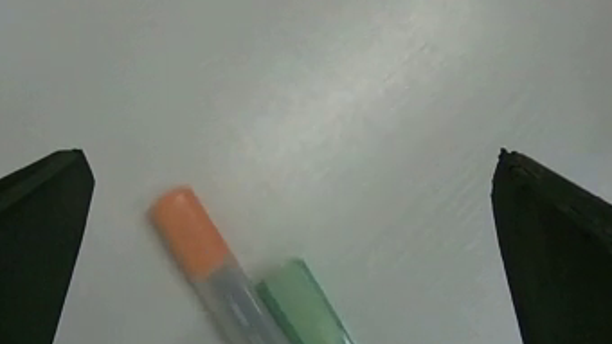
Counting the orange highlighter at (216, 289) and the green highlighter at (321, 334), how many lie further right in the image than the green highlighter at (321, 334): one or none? None
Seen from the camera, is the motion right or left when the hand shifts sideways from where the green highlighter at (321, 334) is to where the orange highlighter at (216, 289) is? Left
